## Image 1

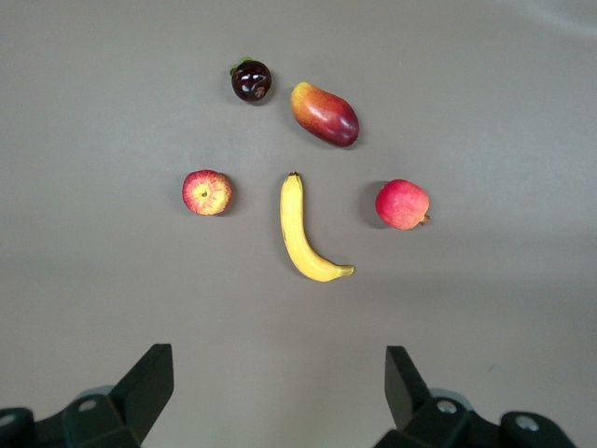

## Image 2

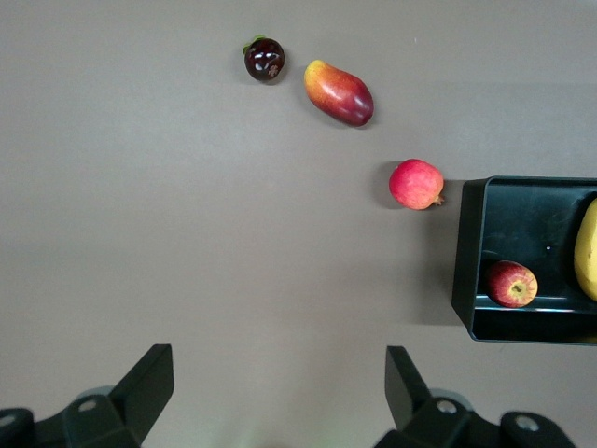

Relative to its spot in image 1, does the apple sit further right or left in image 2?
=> Right.
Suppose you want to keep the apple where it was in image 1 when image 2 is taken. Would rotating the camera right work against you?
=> No.
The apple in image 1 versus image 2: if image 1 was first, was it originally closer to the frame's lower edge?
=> No.
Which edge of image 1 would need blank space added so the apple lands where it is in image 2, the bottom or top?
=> Top.
